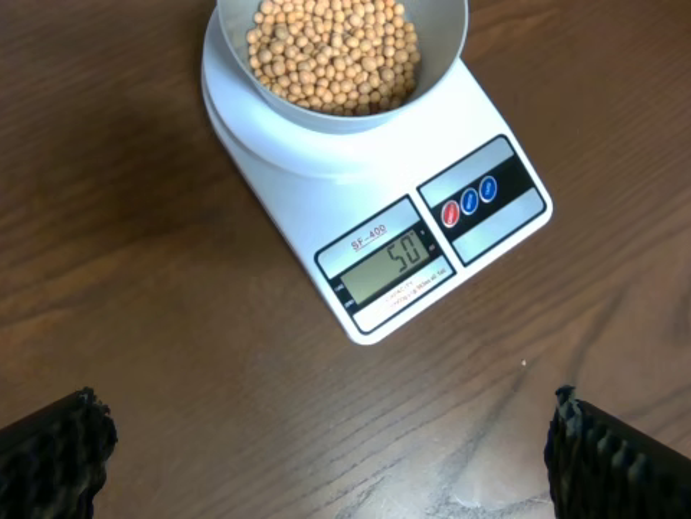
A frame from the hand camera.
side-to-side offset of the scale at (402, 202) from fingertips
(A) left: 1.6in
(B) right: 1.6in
(B)
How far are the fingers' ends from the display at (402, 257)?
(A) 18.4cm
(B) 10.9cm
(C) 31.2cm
(A)
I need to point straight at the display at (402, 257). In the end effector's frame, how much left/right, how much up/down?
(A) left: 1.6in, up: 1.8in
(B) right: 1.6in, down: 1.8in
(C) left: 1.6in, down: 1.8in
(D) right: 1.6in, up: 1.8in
(B)
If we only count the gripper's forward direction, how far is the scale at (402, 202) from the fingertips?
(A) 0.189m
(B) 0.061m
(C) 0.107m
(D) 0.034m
(A)
